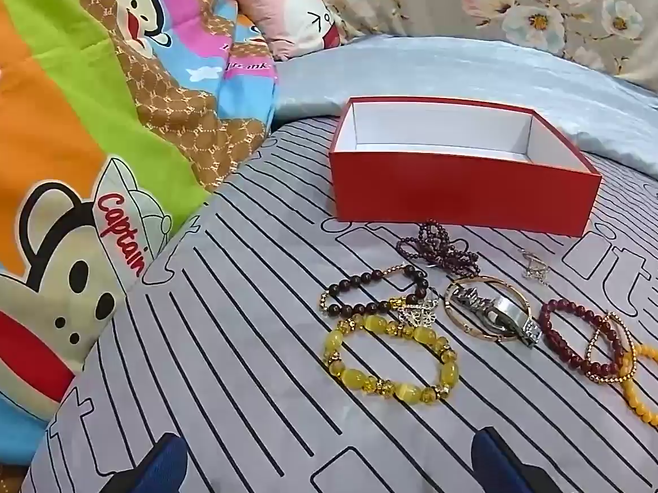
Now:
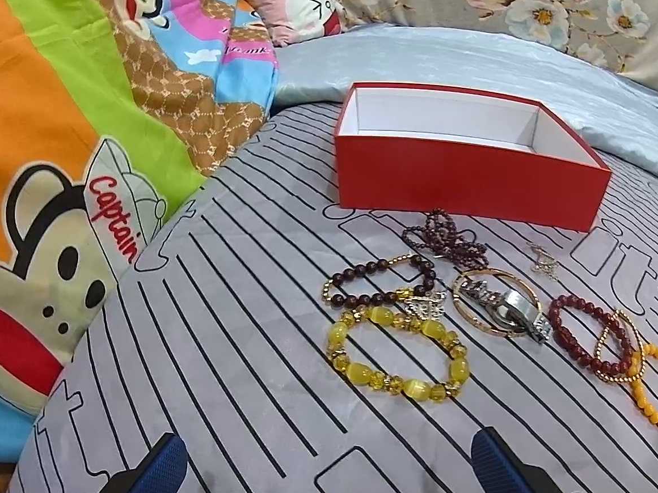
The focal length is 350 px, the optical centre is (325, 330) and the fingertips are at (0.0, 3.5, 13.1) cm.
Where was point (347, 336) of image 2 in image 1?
[342, 343]
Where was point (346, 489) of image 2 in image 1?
[341, 487]
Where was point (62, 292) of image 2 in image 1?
[73, 304]
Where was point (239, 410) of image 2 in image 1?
[241, 414]
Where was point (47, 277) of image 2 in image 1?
[59, 290]
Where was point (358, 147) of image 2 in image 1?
[355, 161]
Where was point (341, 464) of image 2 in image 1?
[336, 463]
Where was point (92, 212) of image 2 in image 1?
[101, 228]
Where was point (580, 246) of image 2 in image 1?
[571, 251]
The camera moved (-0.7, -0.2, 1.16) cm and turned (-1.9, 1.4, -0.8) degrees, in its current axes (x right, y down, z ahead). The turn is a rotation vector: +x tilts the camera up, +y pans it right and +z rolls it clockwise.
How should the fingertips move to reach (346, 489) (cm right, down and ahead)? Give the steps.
Same point in image 1: (341, 487)
Lens distortion: small
Corrected for the turn = (341, 487) rotated by (1.9, -1.4, 0.8) degrees = (330, 473)
Disparity in x = 330 − 346 = -16 px
Pixels from centre = 330 − 325 = 5 px
Depth = (focal length × move right − pixels from centre × move ahead) / disparity = (350 × (-0.7) − 5 × 1.16) / (-16) = (-245 − 5.8) / (-16) = -250.8 / (-16) = 15.7 cm
Right of the camera ≈ 1.0 cm
Down from the camera ≈ 7.7 cm
From the fingertips = (right, down, depth) − fingertips = (1.0, 7.7, 15.7) − (0.0, 3.5, 13.1) = (1.0, 4.2, 2.6) cm
Between the fingers? no
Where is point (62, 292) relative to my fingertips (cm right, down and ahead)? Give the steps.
Same point in image 1: (73, 304)
Lens distortion: too large to triangulate
Depth by eye ≈ 20.2 cm
Right of the camera ≈ -19.3 cm
Down from the camera ≈ -2.8 cm
From the fingertips = (right, down, depth) − fingertips = (-19.3, -2.8, 20.2) − (0.0, 3.5, 13.1) = (-19.3, -6.3, 7.1) cm
Between the fingers? no
